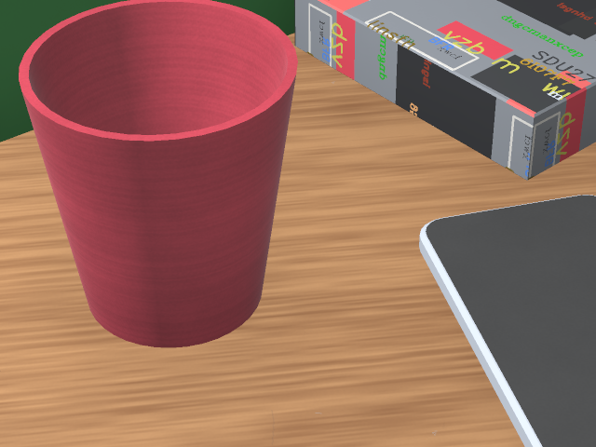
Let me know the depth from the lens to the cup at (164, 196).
0.434m.

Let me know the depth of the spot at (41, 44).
0.461m.

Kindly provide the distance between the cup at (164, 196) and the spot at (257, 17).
0.075m.

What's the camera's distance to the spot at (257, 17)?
0.474m.

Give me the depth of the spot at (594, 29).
0.585m.

